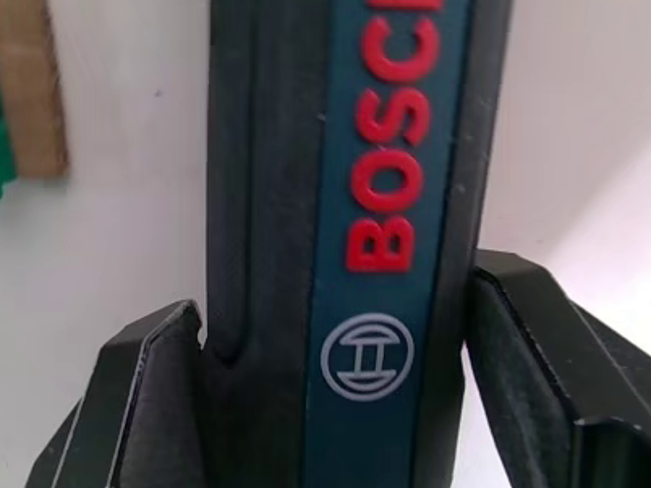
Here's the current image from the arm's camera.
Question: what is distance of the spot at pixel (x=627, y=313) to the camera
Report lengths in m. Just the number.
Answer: 0.112

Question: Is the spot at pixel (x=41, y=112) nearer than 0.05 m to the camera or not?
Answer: Nope.

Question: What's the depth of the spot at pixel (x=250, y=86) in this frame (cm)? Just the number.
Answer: 7.1

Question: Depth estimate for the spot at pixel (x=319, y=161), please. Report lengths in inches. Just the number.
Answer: 2.8

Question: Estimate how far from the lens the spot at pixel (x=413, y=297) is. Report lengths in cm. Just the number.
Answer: 7.7

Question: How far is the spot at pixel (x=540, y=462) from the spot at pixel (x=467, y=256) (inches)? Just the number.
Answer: 1.0

